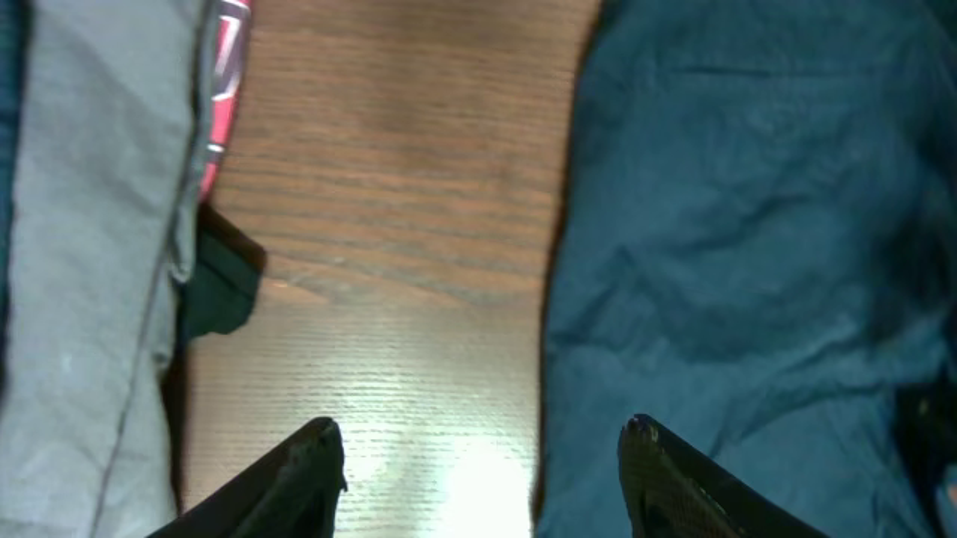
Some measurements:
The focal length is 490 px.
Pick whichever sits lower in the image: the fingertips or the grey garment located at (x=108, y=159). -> the fingertips
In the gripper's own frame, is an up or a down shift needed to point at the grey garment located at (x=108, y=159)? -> up
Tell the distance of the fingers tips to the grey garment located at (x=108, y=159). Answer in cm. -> 21.7 cm
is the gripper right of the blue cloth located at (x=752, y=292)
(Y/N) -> N
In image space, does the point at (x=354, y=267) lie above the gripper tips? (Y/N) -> Y
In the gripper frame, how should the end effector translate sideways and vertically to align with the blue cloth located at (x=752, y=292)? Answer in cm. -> right 16.6 cm and down 7.0 cm
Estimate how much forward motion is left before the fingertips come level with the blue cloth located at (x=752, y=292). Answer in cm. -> 19.0 cm
